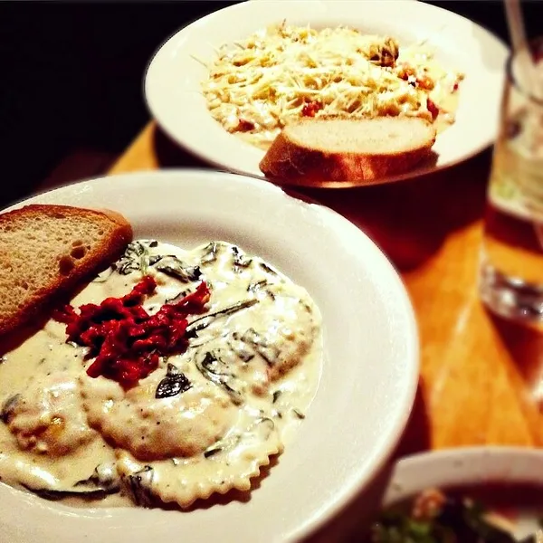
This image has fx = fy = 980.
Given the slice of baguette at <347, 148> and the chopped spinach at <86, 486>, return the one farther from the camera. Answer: The slice of baguette
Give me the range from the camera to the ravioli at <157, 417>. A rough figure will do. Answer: 20 inches
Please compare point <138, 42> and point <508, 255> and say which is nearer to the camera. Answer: Point <508, 255>
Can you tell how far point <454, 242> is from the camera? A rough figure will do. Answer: 22 inches
